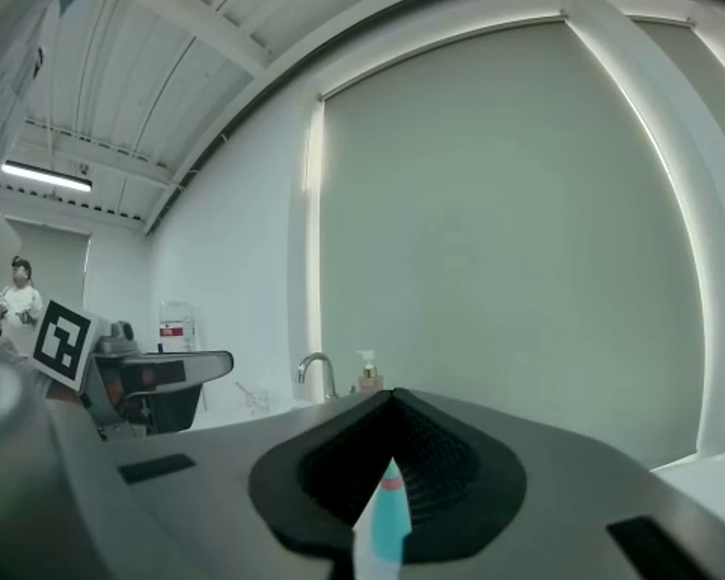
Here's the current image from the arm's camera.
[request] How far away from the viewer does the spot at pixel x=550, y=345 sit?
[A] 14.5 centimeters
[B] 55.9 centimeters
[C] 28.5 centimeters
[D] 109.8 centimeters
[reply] B
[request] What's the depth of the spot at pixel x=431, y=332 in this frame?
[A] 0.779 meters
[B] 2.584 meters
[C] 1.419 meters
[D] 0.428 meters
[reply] A
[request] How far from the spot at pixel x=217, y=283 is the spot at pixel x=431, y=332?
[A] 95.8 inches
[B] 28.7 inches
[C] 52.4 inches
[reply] C
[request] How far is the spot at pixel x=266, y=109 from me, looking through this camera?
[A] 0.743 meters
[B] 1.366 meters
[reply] B
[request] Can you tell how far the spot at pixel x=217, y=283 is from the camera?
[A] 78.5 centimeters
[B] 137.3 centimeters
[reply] B
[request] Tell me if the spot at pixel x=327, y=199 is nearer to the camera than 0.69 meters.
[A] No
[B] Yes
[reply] A
